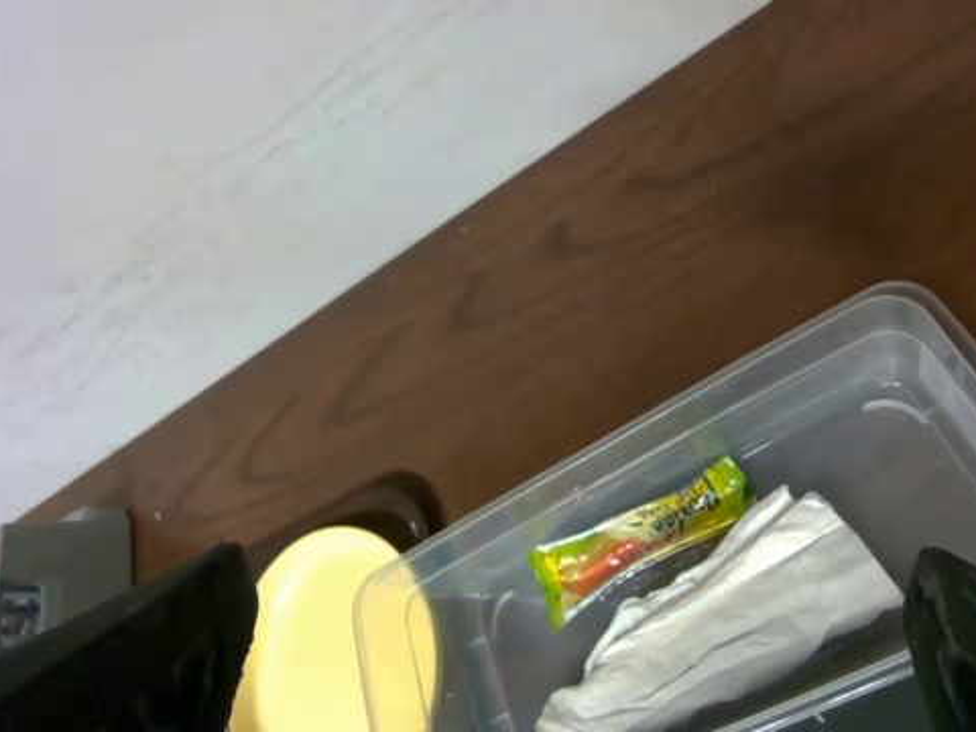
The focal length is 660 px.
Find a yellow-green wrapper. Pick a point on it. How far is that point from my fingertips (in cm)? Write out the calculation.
Where the fingertips would meet: at (570, 605), depth: about 9.5 cm
Yellow-green wrapper: at (580, 562), depth: about 36.3 cm
Forward = object depth - fingertip depth = 36.3 - 9.5 = 26.8 cm
Right of the fingertips: about 0.5 cm
Down from the fingertips: about 7.5 cm
Distance = sqrt(forward^2 + right^2 + down^2) = sqrt(26.8^2 + 0.5^2 + 7.5^2) = 27.8 cm
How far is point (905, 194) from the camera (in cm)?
37.9
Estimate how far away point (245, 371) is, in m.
0.610
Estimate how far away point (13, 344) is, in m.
0.510
